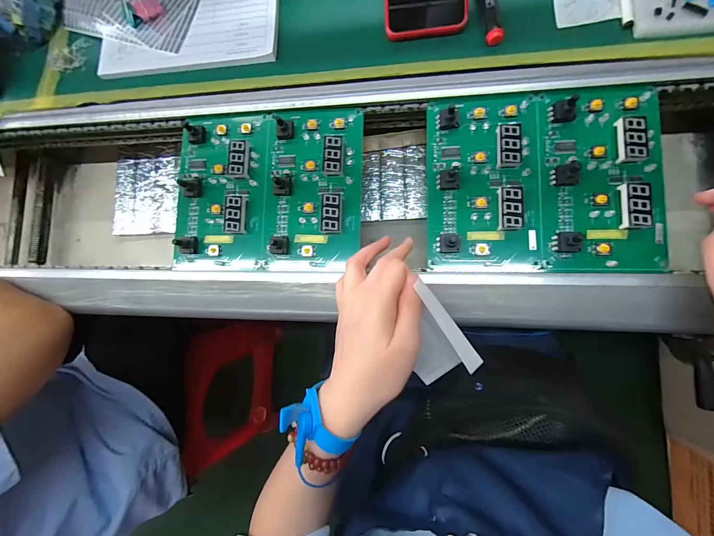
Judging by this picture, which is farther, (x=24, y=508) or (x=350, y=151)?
(x=24, y=508)

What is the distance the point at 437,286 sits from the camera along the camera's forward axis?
299mm

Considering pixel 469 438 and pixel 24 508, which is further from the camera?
pixel 24 508

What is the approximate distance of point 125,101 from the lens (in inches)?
14.25

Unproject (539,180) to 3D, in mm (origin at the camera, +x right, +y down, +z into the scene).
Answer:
(168, -81, 302)

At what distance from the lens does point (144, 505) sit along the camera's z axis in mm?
501

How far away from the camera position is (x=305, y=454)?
250mm

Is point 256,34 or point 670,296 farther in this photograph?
point 256,34

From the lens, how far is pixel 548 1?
0.309m

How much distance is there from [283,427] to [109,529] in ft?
1.484

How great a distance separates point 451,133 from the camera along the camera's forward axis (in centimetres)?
31.8

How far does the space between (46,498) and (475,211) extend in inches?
23.81

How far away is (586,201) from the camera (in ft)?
0.969

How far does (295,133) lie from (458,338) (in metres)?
0.255

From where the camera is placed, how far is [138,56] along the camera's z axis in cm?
36.0

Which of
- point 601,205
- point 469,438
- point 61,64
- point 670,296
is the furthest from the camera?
point 61,64

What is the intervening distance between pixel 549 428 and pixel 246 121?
1.398ft

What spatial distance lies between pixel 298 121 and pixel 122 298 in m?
0.257

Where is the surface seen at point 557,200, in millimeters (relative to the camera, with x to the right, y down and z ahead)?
(182, -61, 298)

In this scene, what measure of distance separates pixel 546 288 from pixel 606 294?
1.84 inches

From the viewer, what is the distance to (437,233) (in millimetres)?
310

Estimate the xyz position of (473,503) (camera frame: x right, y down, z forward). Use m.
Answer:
(0.080, 0.161, 0.226)

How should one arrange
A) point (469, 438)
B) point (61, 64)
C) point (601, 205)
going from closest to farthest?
point (601, 205) → point (469, 438) → point (61, 64)
